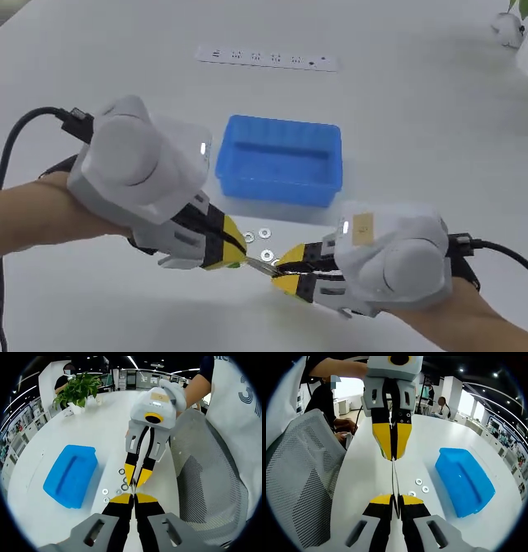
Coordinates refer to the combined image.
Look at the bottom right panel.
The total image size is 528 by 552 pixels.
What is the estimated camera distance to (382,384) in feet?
0.31

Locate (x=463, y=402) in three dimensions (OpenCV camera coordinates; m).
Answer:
(3.614, -2.827, 3.093)

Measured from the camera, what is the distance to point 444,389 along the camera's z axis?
2.89 meters

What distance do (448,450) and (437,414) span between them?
210.8cm

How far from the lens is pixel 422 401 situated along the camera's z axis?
73.55 inches

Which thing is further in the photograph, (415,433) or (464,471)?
(415,433)

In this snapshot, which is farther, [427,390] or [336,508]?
[427,390]

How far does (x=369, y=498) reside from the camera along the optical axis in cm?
13.5

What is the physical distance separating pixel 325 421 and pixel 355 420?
9.063 ft

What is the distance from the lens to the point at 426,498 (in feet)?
0.48

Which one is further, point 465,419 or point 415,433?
point 465,419

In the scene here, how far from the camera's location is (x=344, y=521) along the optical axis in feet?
0.29

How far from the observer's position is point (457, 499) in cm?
12.1

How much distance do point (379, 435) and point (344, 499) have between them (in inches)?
5.15

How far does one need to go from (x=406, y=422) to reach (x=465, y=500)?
0.16m

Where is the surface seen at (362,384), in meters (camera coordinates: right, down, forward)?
(-1.589, -3.208, 2.873)

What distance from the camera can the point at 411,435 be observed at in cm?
33.4

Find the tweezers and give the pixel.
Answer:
(392, 475)
